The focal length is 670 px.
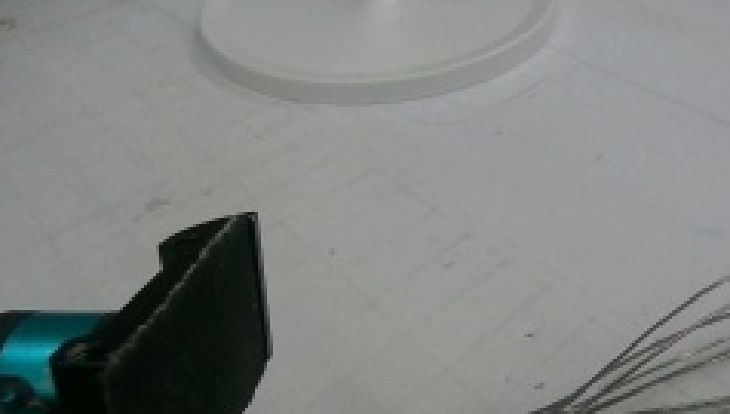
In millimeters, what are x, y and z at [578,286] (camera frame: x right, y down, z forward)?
(72, 27, 218)

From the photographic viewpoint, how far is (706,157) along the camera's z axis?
0.260 m

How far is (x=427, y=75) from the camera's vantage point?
316mm

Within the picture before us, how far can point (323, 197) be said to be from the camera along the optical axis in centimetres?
27.4

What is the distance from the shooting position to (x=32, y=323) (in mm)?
81

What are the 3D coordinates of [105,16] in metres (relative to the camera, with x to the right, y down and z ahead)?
(-0.158, -0.118, 0.439)

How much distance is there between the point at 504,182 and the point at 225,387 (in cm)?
19.7

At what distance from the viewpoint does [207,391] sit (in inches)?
3.21

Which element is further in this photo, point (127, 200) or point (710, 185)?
point (127, 200)

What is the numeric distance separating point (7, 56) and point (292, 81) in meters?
0.188

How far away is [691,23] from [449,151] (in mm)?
174

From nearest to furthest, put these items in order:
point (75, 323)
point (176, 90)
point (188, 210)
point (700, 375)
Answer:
point (75, 323) < point (700, 375) < point (188, 210) < point (176, 90)

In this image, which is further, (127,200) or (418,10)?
(418,10)

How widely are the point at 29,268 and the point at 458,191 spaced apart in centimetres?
16.4

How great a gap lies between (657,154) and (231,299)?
226mm

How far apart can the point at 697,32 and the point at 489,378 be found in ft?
0.816

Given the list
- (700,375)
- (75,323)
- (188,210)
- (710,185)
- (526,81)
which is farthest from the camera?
(526,81)

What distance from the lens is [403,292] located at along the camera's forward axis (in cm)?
22.8

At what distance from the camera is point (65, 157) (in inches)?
12.62

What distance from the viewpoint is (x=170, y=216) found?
278mm

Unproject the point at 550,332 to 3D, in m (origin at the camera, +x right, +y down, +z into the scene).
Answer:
(0.059, 0.040, 0.205)

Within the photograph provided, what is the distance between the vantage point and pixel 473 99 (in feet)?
1.037

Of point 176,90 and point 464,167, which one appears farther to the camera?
point 176,90
